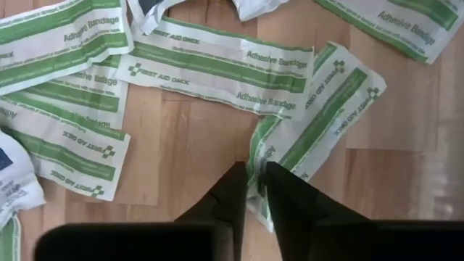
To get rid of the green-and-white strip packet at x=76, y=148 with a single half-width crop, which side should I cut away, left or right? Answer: left
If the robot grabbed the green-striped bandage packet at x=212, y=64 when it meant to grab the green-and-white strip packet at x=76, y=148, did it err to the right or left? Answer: right
